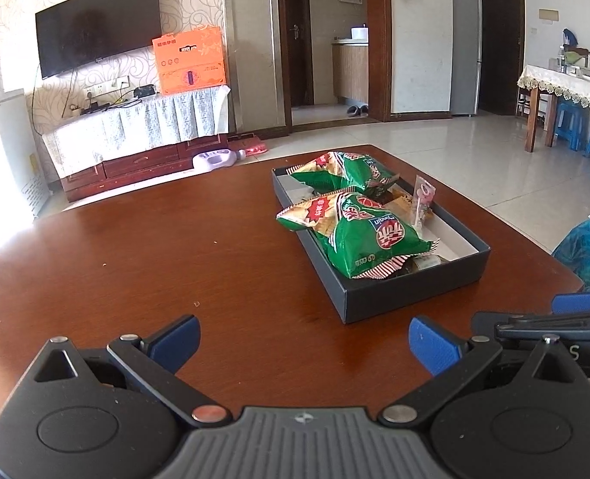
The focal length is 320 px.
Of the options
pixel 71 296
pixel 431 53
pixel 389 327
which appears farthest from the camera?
pixel 431 53

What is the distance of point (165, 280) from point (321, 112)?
3.00m

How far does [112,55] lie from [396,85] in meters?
2.28

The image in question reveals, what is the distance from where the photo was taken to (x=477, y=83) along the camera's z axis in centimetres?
270.9

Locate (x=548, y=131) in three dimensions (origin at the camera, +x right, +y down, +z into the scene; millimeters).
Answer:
(2335, -1008, 2126)

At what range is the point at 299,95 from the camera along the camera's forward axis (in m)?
3.42

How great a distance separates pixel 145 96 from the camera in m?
1.82

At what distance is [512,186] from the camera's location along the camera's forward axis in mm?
1511

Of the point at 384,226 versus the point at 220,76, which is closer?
the point at 384,226

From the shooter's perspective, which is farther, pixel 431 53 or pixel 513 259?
pixel 431 53

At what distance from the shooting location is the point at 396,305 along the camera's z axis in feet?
0.99

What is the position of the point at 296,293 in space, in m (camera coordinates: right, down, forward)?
(0.002, 0.057, 0.333)

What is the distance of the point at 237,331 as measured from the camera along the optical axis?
293mm

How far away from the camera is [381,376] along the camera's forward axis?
24.4cm

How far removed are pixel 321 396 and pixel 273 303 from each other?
116 mm

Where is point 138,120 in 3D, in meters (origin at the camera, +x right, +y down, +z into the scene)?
(-0.925, -0.700, 1.621)

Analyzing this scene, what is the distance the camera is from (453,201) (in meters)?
0.47

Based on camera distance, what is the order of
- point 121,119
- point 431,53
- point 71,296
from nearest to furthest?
point 71,296, point 121,119, point 431,53

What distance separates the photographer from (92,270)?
384 millimetres

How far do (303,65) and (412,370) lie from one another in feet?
11.98

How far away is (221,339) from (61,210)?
201.2cm

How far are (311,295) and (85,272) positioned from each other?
12.61 inches

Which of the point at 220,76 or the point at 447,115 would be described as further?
the point at 447,115
